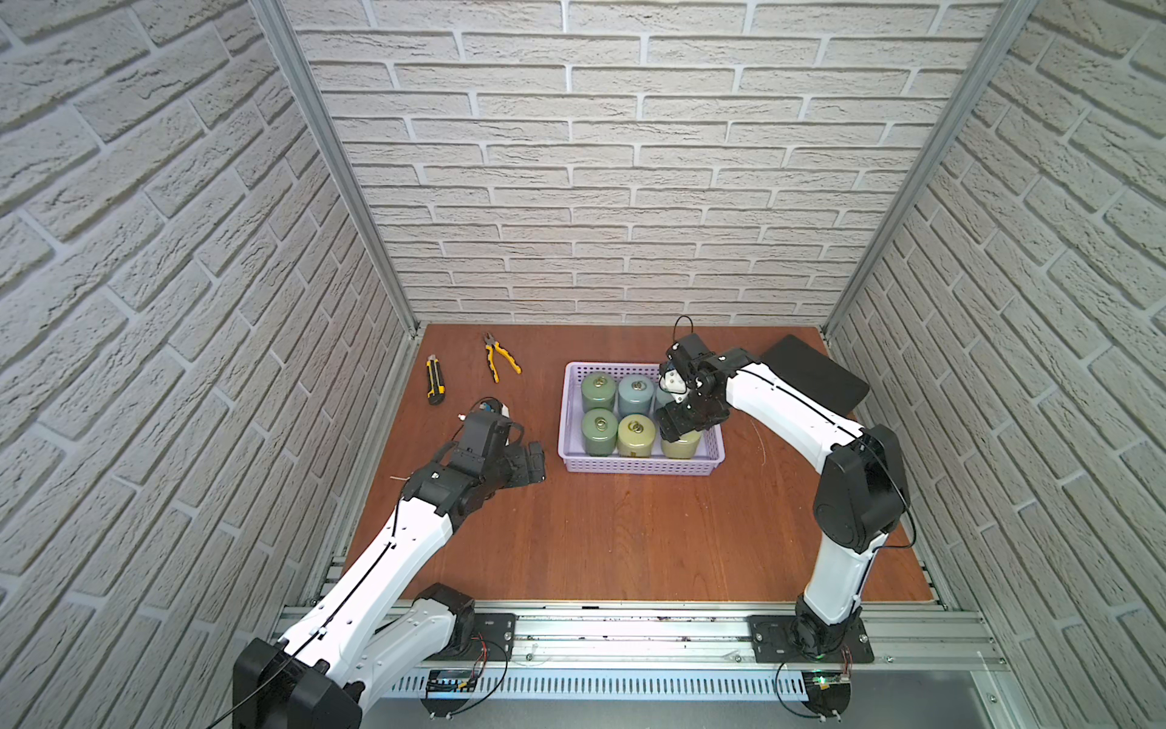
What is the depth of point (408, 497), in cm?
52.8
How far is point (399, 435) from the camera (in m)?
1.010
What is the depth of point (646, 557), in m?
0.844
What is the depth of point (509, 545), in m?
0.858
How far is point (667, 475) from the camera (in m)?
0.954
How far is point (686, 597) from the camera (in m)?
0.806
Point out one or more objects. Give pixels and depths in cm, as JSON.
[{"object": "yellow black pliers", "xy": [492, 345], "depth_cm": 116.3}, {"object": "yellow black utility knife", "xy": [436, 392], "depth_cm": 106.8}, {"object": "black plastic tool case", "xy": [820, 370], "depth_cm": 107.1}, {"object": "lilac perforated plastic basket", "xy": [610, 424], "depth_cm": 92.9}]
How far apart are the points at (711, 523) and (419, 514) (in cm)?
59.1
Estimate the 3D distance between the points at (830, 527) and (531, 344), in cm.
85.2
